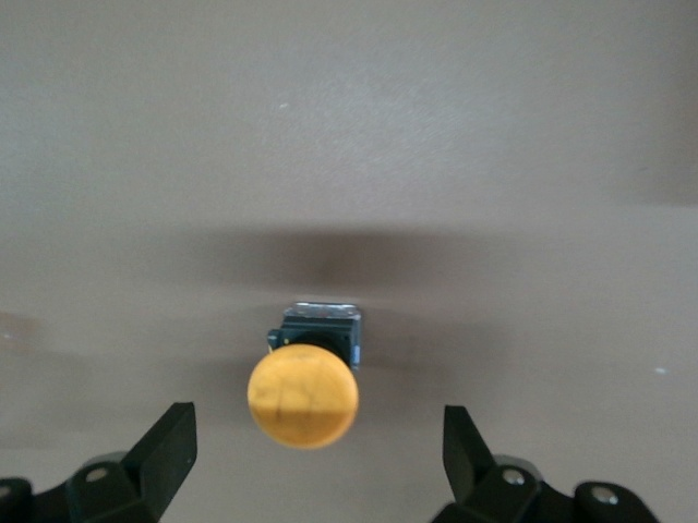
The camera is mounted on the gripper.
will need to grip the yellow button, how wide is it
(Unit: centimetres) 3.8 cm.
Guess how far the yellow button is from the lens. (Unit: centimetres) 14.3 cm.
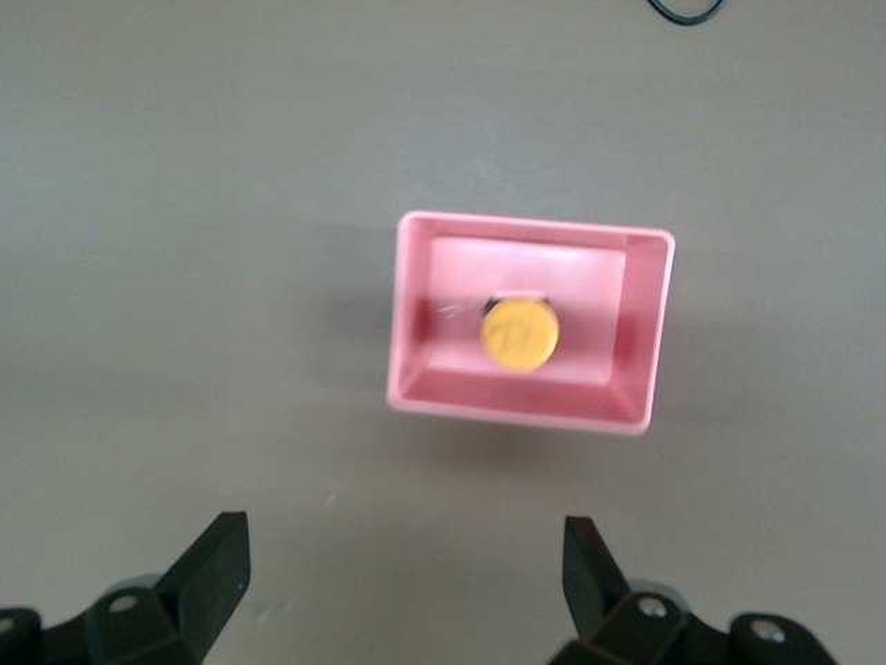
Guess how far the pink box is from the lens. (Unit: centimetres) 34.6 cm.
